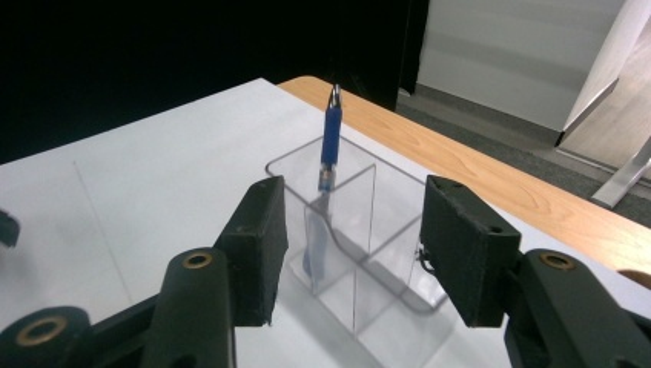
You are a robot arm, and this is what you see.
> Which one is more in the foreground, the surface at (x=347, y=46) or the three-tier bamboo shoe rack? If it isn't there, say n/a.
n/a
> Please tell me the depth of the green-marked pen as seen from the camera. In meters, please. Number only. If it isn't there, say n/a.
n/a
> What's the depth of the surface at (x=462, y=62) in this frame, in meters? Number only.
1.61
